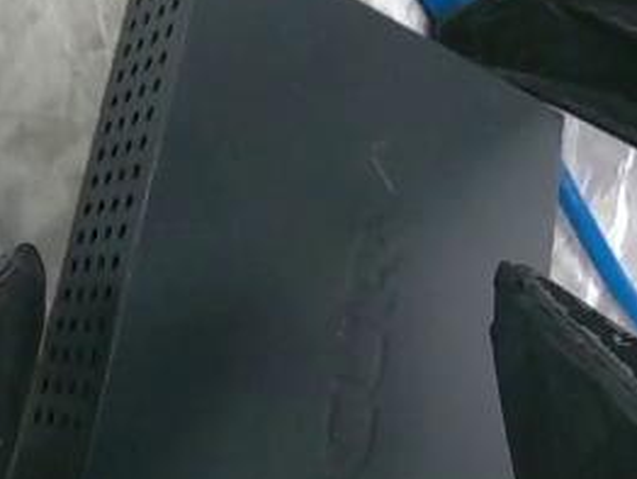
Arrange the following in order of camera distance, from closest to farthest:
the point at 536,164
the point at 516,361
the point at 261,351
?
the point at 516,361 → the point at 261,351 → the point at 536,164

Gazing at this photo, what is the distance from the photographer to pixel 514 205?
20.1 centimetres

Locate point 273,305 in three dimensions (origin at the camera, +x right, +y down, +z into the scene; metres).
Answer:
(-0.008, 0.011, 0.160)

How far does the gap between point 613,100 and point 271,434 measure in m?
0.104

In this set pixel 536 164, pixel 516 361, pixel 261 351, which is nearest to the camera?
pixel 516 361

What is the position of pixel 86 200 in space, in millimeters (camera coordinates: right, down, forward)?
(-40, -7, 162)

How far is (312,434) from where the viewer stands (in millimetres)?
163

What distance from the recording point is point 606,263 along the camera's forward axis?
0.851 feet

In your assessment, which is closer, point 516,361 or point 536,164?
point 516,361

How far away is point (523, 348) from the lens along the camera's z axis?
5.15 inches

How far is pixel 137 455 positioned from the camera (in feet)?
0.469

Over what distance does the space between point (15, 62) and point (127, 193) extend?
33 millimetres

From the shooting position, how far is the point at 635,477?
0.088m

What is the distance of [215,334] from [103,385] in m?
0.020

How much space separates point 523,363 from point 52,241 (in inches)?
3.24

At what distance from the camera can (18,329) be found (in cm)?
13.7

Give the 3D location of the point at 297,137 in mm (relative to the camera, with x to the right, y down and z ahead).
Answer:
(-4, -18, 166)

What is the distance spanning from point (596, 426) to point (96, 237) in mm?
89

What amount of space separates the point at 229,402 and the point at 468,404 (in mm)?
55

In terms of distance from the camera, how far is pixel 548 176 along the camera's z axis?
209 millimetres

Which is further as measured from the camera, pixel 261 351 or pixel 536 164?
pixel 536 164

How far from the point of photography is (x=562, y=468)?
112 mm
